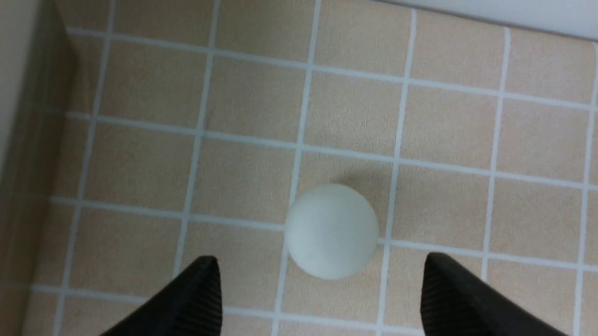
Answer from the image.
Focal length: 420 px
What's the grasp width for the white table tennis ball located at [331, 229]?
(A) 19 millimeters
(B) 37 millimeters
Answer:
(B) 37 millimeters
